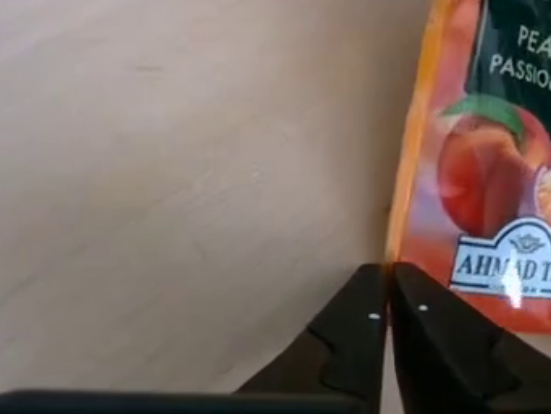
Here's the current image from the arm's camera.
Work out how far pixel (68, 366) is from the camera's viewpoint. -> About 88 mm
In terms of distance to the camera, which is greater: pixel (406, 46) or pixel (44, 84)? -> Pixel (406, 46)
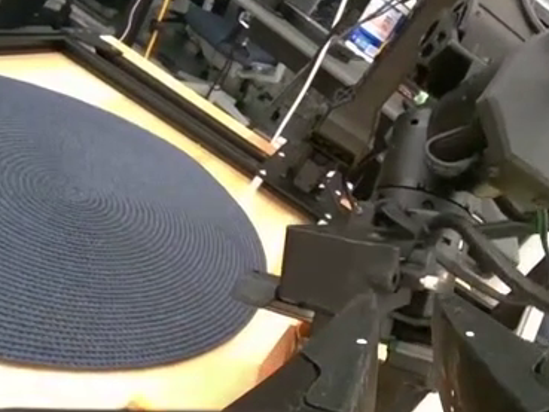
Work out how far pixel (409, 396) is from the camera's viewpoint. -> About 226 mm
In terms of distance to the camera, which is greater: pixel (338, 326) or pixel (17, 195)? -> Pixel (17, 195)
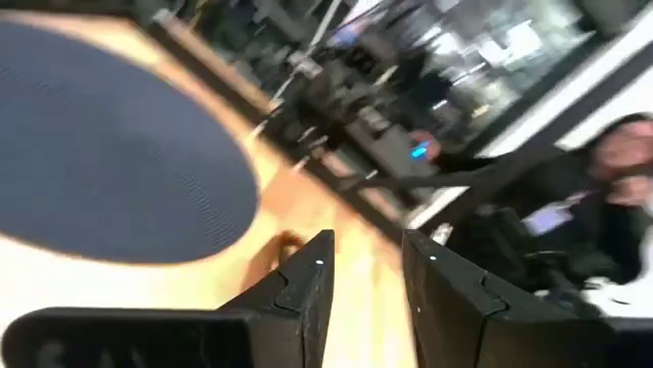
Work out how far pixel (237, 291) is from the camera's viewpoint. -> About 351 mm
